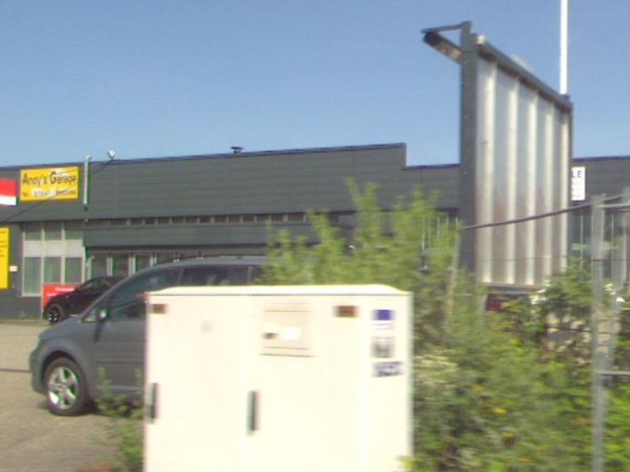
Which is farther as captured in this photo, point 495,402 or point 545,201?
point 545,201

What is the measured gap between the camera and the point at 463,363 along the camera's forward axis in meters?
5.79

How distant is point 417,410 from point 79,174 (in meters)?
34.4

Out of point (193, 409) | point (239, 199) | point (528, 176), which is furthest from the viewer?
point (239, 199)

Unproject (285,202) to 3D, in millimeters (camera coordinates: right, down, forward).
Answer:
(-958, -1146, 33032)

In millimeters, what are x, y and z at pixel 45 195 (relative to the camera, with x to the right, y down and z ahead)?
(-10657, -1541, 38869)

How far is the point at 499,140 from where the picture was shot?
1065 cm

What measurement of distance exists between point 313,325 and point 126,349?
5.46 m

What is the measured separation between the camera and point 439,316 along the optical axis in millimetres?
5205

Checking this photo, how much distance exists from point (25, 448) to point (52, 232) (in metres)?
31.8

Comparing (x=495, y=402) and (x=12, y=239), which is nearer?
(x=495, y=402)

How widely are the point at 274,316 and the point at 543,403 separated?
5.22ft

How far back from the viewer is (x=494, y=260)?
410 inches

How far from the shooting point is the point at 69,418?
386 inches

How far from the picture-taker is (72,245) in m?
38.4

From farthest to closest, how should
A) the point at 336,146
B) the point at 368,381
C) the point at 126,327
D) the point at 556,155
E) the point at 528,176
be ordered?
1. the point at 336,146
2. the point at 556,155
3. the point at 528,176
4. the point at 126,327
5. the point at 368,381

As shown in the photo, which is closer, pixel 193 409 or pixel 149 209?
pixel 193 409

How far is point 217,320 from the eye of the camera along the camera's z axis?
4940 millimetres

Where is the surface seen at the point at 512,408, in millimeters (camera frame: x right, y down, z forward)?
(1274, 1074, 5598)

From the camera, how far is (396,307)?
14.4 ft

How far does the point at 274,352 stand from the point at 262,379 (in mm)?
159

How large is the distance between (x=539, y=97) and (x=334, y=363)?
8304 mm

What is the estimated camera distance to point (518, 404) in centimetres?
540
